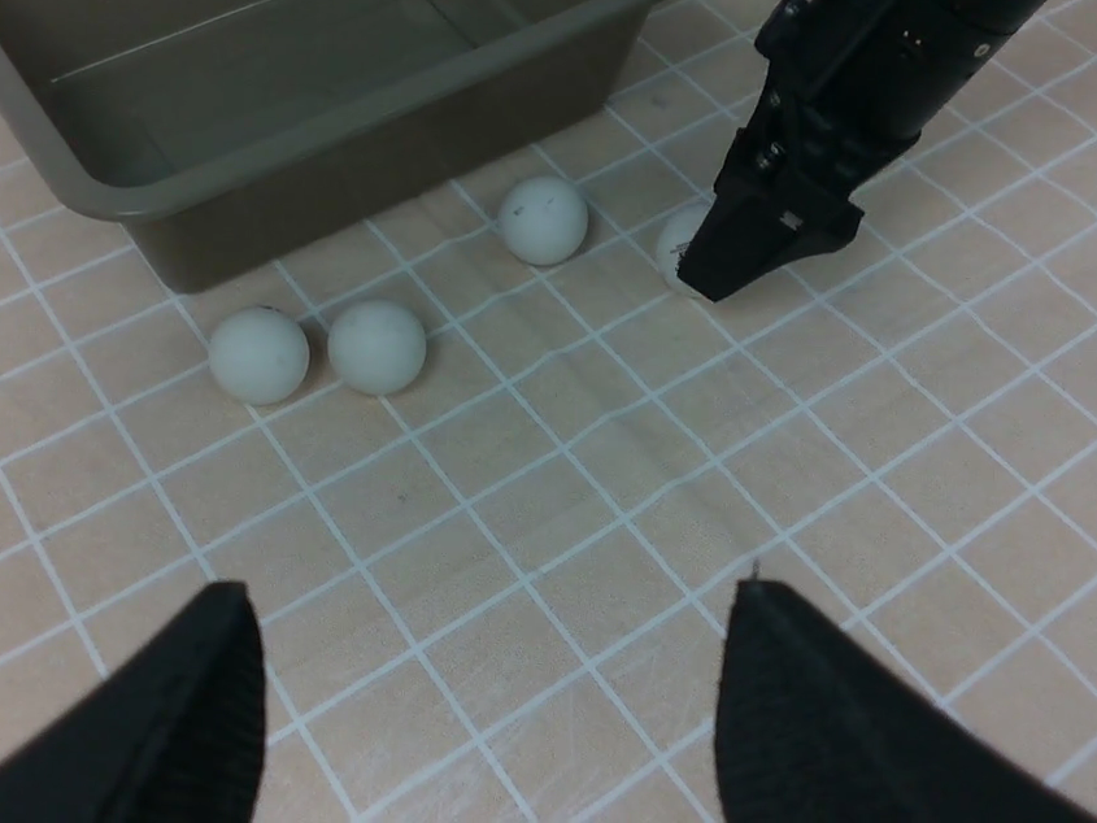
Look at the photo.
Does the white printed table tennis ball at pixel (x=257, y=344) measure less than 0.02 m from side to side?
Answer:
no
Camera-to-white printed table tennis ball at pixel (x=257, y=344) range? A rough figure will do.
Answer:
0.46 m
